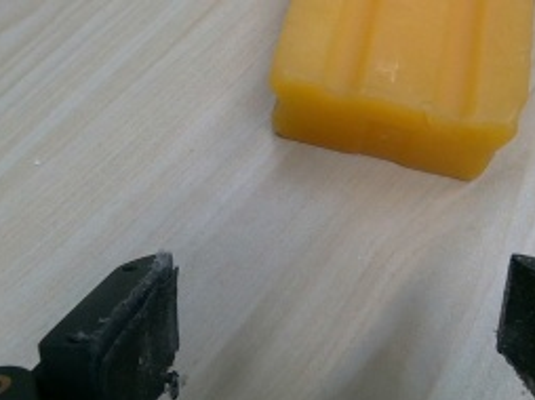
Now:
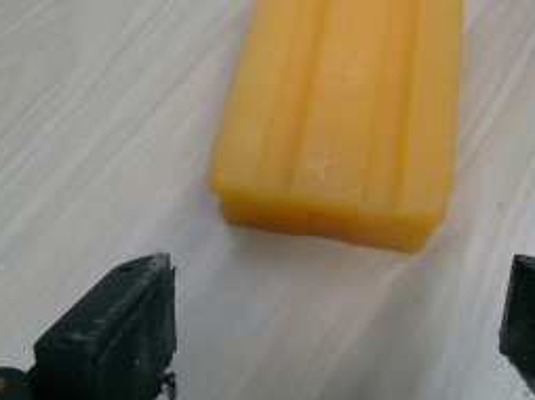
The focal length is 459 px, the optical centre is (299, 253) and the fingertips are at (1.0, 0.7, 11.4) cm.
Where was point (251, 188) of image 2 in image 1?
[317, 86]
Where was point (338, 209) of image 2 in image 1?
[405, 116]
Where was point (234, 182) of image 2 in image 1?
[300, 77]
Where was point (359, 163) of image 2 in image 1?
[430, 69]
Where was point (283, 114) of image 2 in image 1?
[352, 15]
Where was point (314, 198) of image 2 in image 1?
[383, 101]
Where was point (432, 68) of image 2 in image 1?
out of view
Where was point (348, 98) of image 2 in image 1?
[419, 4]
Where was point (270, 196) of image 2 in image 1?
[336, 97]
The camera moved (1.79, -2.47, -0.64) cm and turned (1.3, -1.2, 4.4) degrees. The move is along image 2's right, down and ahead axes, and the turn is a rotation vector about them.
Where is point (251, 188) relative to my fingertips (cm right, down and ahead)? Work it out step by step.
In image 1: (317, 86)
Lens distortion: small
Without the rotation = (317, 86) rotated by (-1.3, 1.2, -4.4) degrees = (314, 96)
Disparity in y = 96 - 188 = -92 px
Pixels from centre = 96 - 253 = -157 px
Depth = (focal length × move down - pixels from centre × move ahead) / disparity = (459 × (-2.47) - (-157) × (-0.64)) / (-92) = (-1133.73 - 100.48) / (-92) = -1234.21 / (-92) = 13.4 cm
Right of the camera = (x - centre x) × depth / focal length = (251 - 299) × 13.4 / 459 = -1.4 cm
Down from the camera = (y - centre y) × depth / focal length = (188 - 253) × 13.4 / 459 = -1.9 cm
Offset = (right, down, depth) - fingertips = (-1.4, -1.9, 13.4) - (1.0, 0.7, 11.4) = (-2.4, -2.6, 2.0) cm
Between the fingers? no
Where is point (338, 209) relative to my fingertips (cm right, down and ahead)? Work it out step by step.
In image 1: (405, 116)
Lens distortion: small
Without the rotation = (405, 116) rotated by (-1.3, 1.2, -4.4) degrees = (404, 119)
Disparity in y = 119 - 209 = -90 px
Pixels from centre = 119 - 253 = -134 px
Depth = (focal length × move down - pixels from centre × move ahead) / disparity = (459 × (-2.47) - (-134) × (-0.64)) / (-90) = (-1133.73 - 85.76) / (-90) = -1219.49 / (-90) = 13.5 cm
Right of the camera = (x - centre x) × depth / focal length = (338 - 299) × 13.5 / 459 = 1.1 cm
Down from the camera = (y - centre y) × depth / focal length = (209 - 253) × 13.5 / 459 = -1.3 cm
Offset = (right, down, depth) - fingertips = (1.1, -1.3, 13.5) - (1.0, 0.7, 11.4) = (0.1, -2.0, 2.1) cm
Between the fingers? no
